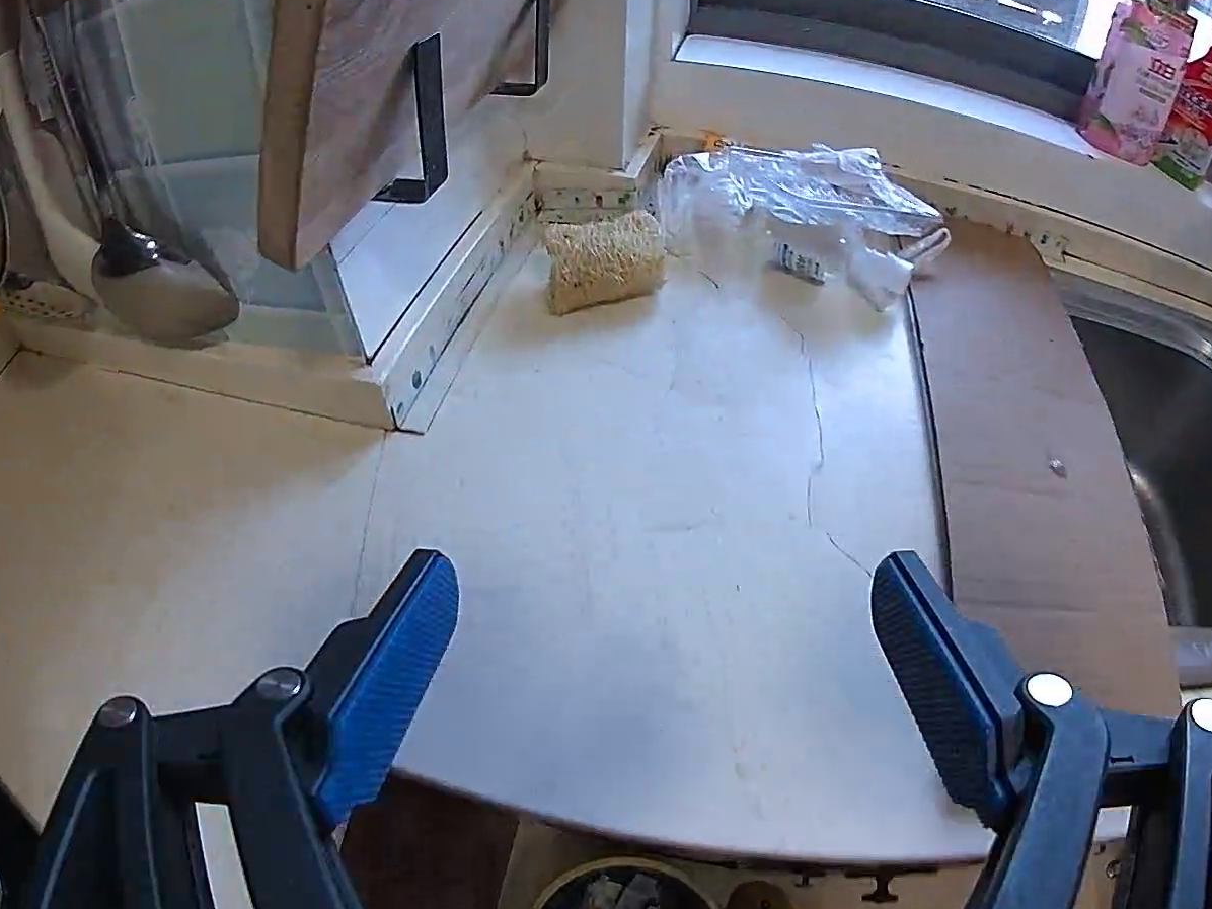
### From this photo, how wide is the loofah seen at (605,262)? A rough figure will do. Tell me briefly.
The loofah seen at (605,262) is roughly 8 centimetres across.

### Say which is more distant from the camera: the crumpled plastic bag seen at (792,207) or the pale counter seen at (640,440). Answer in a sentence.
Comparing the pale counter seen at (640,440) and the crumpled plastic bag seen at (792,207), the more distant object is the crumpled plastic bag.

